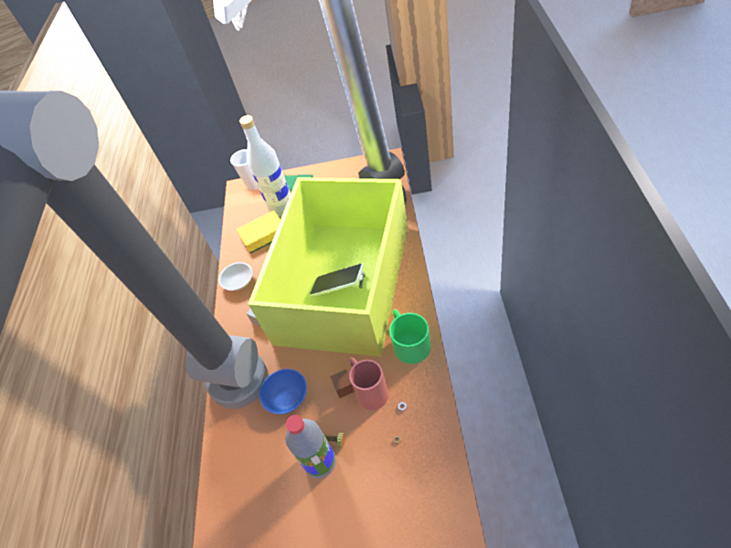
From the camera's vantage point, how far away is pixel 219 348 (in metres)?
1.061

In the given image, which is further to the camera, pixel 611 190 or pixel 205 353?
pixel 205 353

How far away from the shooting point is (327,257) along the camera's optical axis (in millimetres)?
1407

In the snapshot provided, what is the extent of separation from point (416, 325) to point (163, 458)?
0.687 metres

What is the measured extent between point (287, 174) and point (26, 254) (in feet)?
3.323

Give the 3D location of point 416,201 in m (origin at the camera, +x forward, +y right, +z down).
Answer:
(2.673, 0.247, -0.354)

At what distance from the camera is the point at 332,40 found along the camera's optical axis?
1.140 m

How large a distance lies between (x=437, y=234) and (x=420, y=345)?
1.442m

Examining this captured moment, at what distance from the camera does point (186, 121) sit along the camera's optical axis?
2.454 meters

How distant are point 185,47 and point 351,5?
138.8 cm

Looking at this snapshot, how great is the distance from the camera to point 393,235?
1253 millimetres

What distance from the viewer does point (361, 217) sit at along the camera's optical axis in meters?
1.418

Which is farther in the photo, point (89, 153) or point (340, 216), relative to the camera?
point (340, 216)

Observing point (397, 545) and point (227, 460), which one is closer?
point (397, 545)

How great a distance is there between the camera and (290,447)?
0.966 meters

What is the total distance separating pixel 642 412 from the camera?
3.235 feet

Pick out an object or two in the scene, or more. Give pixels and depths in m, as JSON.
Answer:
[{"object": "mug", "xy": [367, 378], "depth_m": 1.158}, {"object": "bottle", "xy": [266, 169], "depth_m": 1.396}]

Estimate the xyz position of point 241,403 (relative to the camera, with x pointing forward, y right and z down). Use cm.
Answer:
(117.1, -26.4, 27.6)
